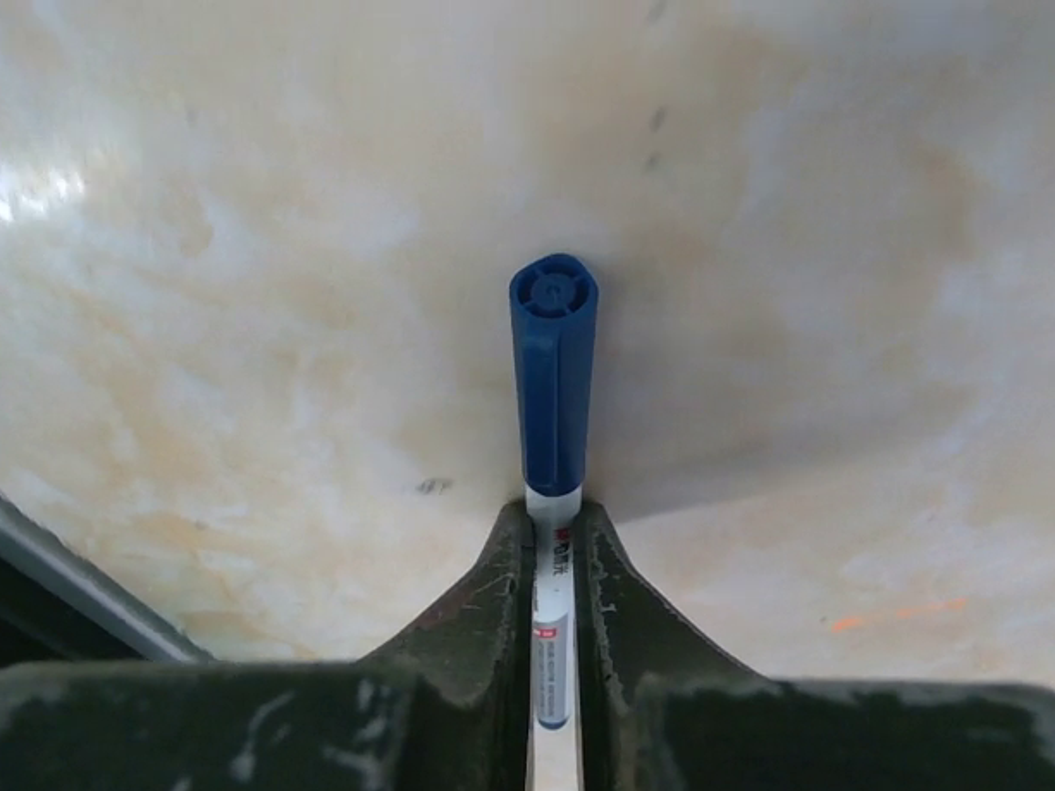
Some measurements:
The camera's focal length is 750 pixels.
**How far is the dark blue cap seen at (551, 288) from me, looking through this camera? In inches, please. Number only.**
4.1

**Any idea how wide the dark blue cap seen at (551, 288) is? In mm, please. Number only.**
11

